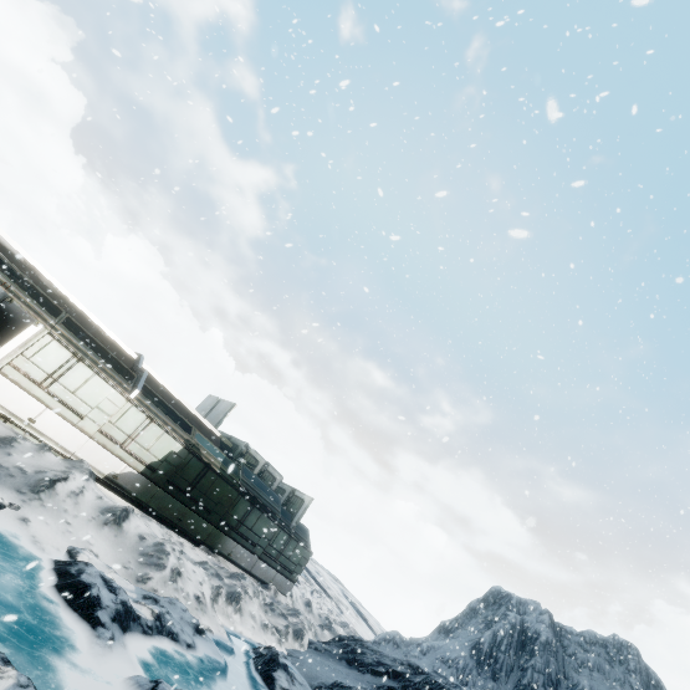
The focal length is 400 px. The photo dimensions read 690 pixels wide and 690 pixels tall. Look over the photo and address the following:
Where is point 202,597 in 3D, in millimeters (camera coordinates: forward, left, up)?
(12254, 4275, -7602)

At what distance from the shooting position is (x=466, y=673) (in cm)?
2809

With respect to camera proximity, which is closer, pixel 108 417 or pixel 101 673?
pixel 101 673

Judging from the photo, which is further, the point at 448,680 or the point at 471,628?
the point at 471,628

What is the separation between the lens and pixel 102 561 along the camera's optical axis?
405 inches

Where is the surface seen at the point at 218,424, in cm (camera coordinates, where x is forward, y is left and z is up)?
(2492, 776, -492)

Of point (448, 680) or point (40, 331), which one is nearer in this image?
point (40, 331)

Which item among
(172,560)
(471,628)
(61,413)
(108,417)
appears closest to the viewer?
(172,560)

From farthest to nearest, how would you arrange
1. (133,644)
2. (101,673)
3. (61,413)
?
(61,413) > (133,644) > (101,673)

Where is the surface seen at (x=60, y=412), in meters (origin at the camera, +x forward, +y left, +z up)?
(14.27, 9.86, -2.34)

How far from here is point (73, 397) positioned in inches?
571

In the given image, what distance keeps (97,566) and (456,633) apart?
34398 millimetres

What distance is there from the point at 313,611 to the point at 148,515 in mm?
14843

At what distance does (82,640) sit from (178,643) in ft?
9.95

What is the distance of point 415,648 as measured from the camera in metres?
30.7

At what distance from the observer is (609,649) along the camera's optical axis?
98.7 feet

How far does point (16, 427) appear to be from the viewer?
13.5 metres

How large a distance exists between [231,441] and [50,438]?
9876mm

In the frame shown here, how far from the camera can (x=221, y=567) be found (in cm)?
1724

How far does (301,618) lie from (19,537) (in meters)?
15.0

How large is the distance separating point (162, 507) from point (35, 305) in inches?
363

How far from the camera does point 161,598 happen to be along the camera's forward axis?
10.4 m

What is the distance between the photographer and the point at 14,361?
1327 cm
